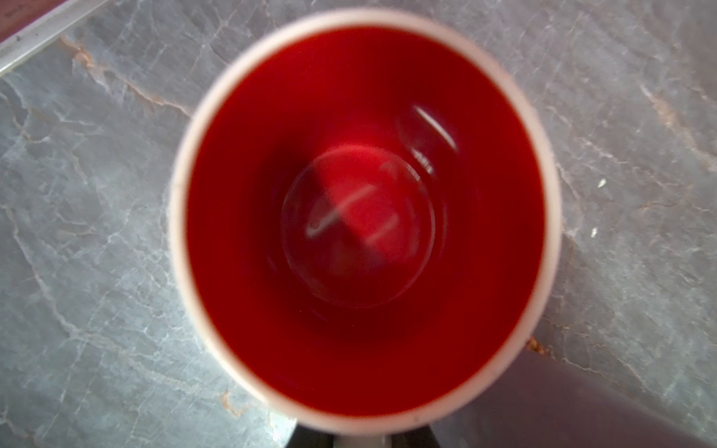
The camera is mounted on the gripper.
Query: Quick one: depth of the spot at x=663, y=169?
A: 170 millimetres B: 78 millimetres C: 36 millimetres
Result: A
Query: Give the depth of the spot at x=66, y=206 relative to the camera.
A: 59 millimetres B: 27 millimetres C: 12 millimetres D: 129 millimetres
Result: D
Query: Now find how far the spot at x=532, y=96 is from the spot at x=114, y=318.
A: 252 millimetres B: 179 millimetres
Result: A
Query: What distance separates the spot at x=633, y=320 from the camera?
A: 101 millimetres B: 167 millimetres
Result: B
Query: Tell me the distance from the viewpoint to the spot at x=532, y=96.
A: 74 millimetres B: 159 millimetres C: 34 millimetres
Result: B
